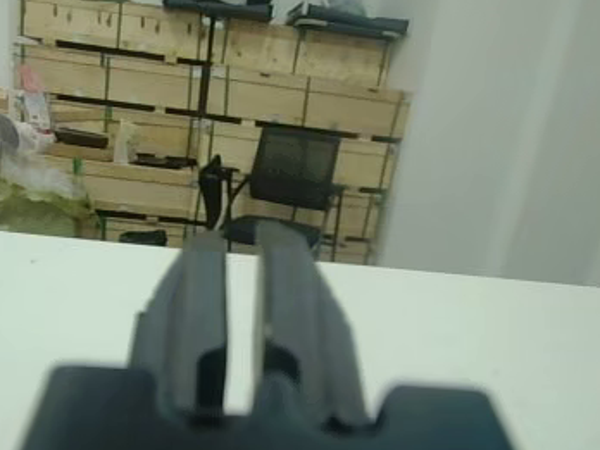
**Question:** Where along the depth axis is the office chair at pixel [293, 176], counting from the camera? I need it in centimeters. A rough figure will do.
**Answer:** 260

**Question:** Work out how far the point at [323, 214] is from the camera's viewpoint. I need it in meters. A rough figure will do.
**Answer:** 2.72

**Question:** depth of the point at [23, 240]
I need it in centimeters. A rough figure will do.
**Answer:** 56

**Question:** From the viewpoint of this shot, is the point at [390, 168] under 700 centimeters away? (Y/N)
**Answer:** Y.

